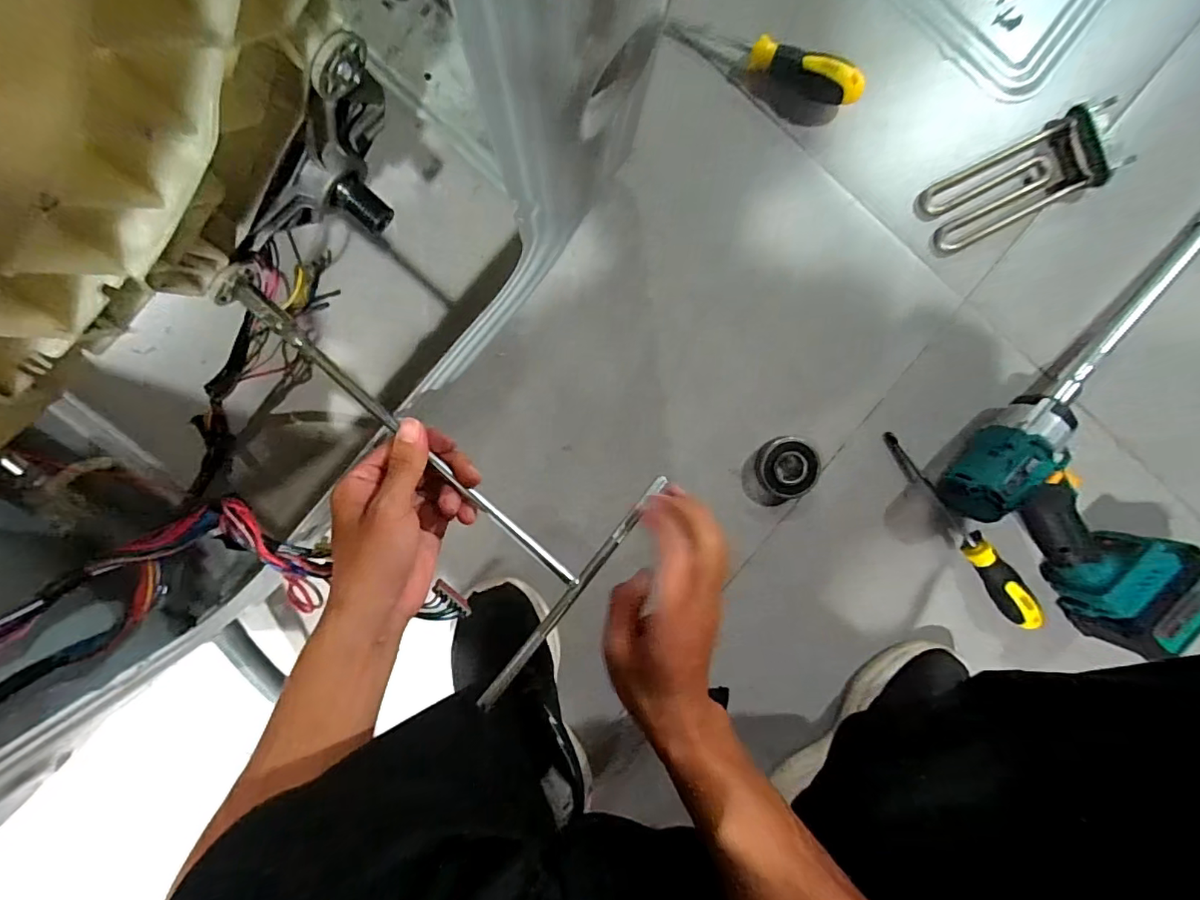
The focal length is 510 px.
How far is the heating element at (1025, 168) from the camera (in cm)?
48.9
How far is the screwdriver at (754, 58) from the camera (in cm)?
45.5
